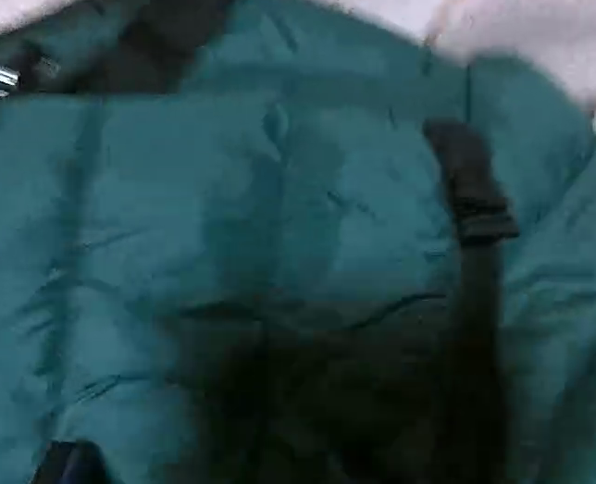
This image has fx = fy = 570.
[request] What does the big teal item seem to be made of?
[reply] It seems to be made of smooth, padded synthetic fabric, such as nylon or polyester.
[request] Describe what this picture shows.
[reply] A blurry close-up of a padded teal item, likely a jacket or something similar, with black straps and a dark shadow across its lower part, against a pale background at the top.
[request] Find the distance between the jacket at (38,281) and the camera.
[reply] around 0.116 m
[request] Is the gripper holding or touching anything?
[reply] It's not clear, as no gripper fingers can be plainly made out and nothing is visibly being gripped.
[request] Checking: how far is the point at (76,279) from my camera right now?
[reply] around 0.117 m
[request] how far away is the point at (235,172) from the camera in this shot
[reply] around 0.130 m
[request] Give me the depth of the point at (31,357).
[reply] around 0.110 m
